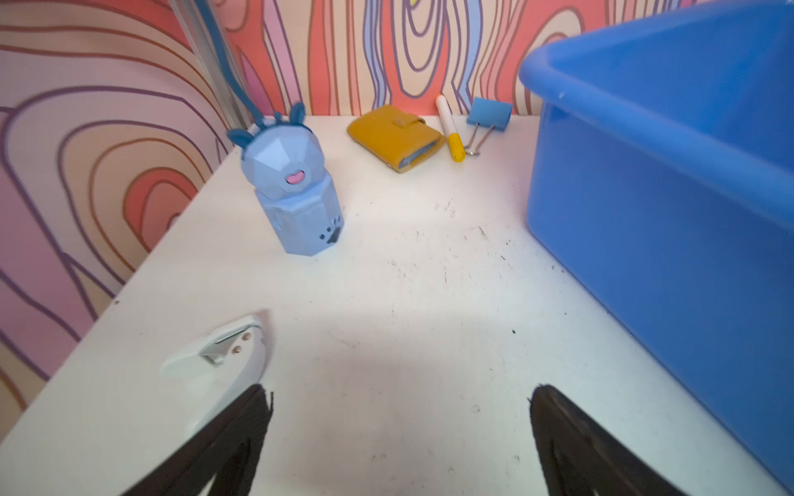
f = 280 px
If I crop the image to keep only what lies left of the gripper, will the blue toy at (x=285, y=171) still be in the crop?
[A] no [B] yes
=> B
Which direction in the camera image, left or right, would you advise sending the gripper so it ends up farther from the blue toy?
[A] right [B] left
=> A
